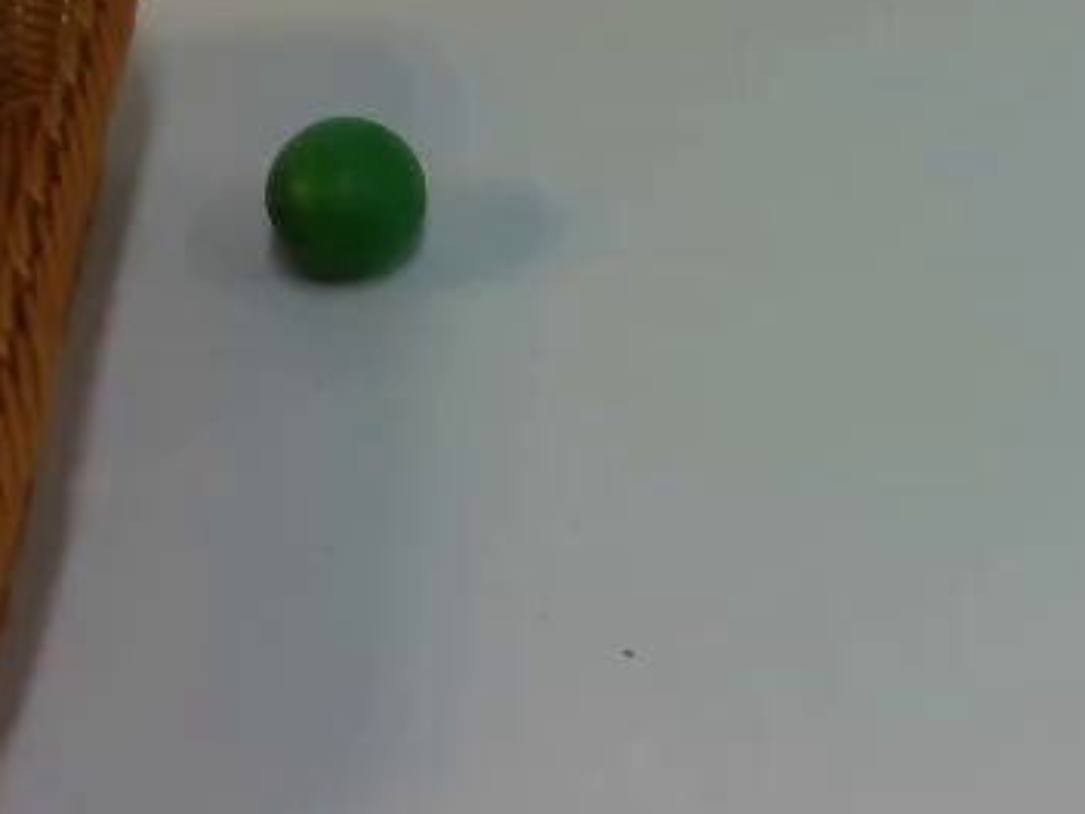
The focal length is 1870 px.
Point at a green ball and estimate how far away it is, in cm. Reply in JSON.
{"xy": [349, 186], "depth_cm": 51.9}
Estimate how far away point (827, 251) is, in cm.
55.0
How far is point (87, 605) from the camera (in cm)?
47.0
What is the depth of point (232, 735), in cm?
44.5
